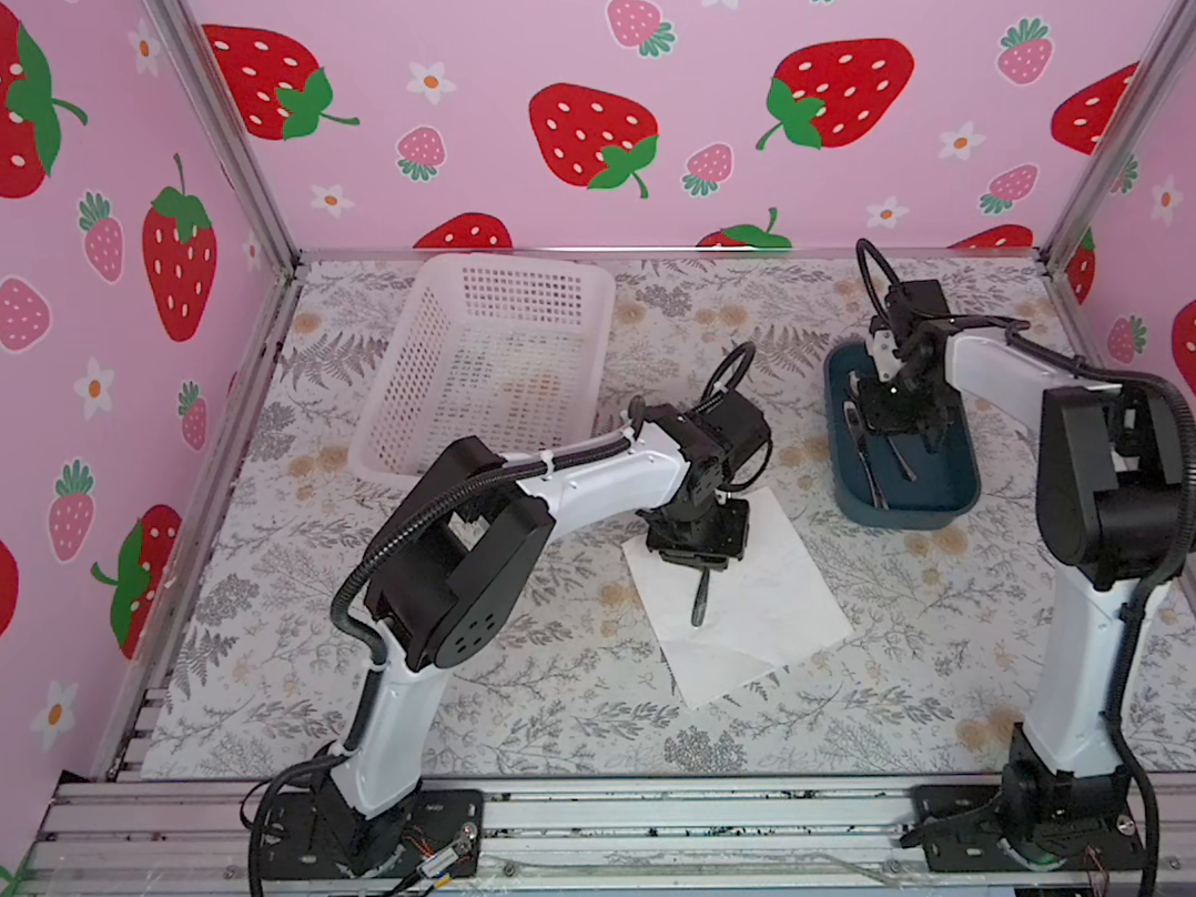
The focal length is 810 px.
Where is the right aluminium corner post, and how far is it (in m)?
(1167, 98), 1.036 m
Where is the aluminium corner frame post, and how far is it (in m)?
(276, 197), 1.194 m
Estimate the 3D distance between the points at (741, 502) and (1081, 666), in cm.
33.6
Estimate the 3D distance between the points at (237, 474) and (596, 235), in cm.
60.5
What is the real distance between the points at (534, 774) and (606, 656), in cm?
13.1
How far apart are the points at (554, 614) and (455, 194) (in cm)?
62.5
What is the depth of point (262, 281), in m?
1.255
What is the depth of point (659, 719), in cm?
82.4
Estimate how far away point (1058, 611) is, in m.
0.623
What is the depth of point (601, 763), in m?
0.797
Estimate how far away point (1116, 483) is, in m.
0.569
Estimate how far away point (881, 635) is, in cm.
87.8
